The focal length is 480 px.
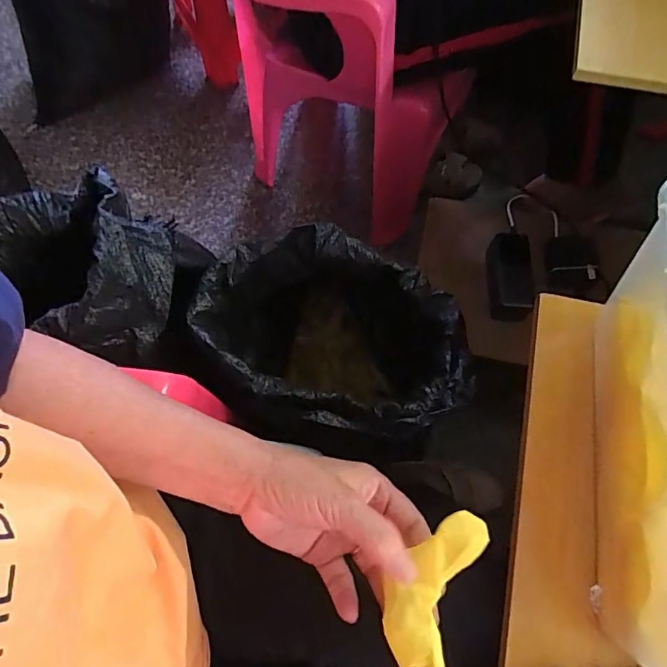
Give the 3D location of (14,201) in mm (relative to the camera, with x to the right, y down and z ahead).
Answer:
(-332, -137, 502)

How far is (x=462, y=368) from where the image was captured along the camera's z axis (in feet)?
1.917

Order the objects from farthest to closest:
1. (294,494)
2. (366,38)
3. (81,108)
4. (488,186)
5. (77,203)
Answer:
(81,108) → (488,186) → (366,38) → (77,203) → (294,494)

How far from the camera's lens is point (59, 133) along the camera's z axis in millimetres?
1154

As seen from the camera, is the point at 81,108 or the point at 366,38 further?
the point at 81,108

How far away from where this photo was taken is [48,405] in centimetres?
29.7

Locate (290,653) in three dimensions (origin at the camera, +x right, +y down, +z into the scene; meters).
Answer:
(-0.035, 0.267, 0.402)

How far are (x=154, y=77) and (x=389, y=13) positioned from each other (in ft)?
3.052

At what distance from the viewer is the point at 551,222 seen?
0.803 meters

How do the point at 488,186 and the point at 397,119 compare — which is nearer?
the point at 397,119

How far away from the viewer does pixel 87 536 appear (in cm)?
25.1

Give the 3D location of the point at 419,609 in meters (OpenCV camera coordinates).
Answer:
(0.049, 0.158, 0.276)

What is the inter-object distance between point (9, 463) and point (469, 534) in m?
0.249

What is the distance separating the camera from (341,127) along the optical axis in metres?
1.164

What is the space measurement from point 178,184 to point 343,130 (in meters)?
0.412

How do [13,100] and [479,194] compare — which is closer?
[479,194]

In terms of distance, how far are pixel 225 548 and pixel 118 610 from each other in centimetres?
19.5

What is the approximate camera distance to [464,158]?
42.18 inches

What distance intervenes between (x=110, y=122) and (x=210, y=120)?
24.9 cm

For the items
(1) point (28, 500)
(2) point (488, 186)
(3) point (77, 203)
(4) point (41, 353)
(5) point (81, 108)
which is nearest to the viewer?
(1) point (28, 500)

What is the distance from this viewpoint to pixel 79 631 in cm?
23.7

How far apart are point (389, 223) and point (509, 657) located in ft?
2.726

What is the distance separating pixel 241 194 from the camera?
43.08 inches
